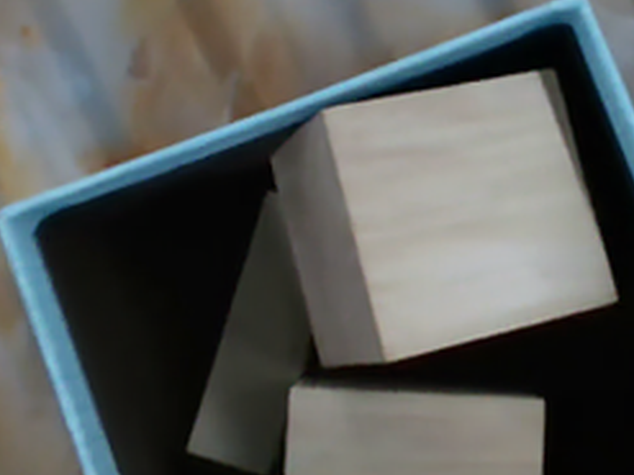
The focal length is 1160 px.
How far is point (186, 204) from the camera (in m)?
0.324
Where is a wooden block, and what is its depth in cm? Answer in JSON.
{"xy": [447, 250], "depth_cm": 26.6}
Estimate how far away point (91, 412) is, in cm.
27.2
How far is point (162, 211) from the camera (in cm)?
32.3
